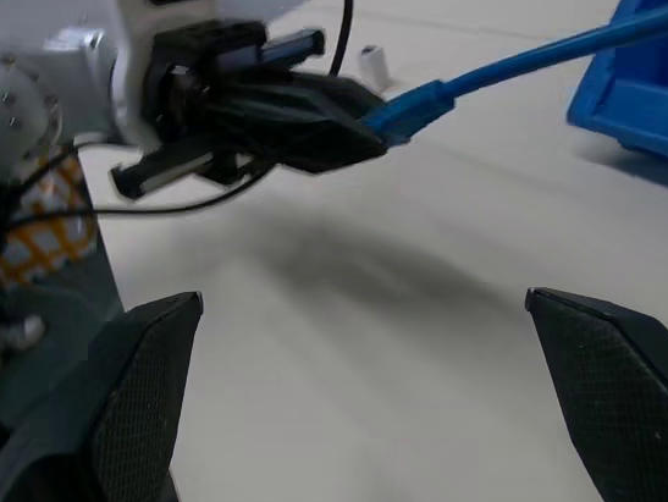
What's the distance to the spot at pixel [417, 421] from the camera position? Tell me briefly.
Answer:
About 19.3 centimeters from the camera.
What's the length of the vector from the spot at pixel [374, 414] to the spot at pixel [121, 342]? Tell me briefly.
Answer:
Just about 14.9 centimeters.
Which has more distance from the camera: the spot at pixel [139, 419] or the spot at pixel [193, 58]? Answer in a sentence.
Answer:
I'd go with the spot at pixel [193, 58].
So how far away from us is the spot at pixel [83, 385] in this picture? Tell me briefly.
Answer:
Estimated at 6.3 centimeters.
